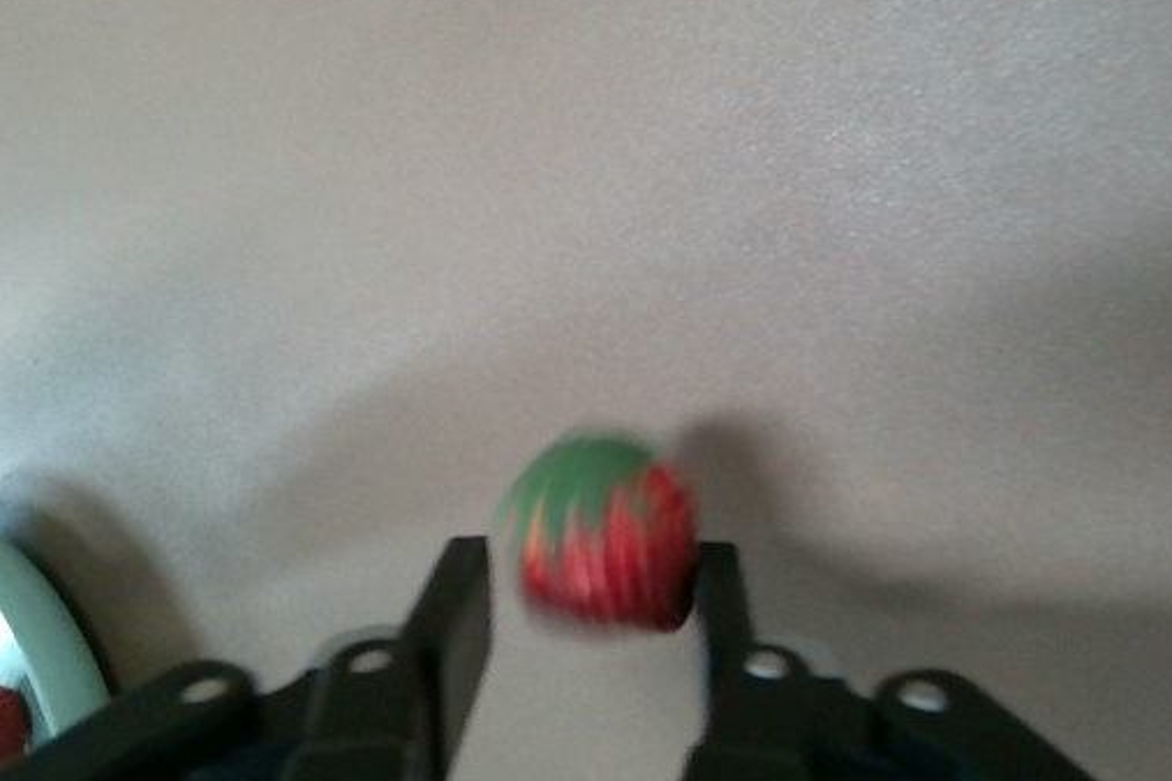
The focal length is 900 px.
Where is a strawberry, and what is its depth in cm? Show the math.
Position in the image: (597, 516)
Opposite edges: (591, 622), (606, 437)
Span in the image = √((606 − 591)² + (622 − 437)²) = 186 px
Physical span ≈ 3.0 cm
Depth = focal length × physical span / span in the image = 900 × 3.0 / 186 = 14.5 cm
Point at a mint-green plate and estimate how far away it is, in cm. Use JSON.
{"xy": [28, 634], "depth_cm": 28.7}
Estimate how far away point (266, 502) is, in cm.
25.7
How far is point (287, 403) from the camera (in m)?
0.248
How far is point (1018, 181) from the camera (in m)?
0.145
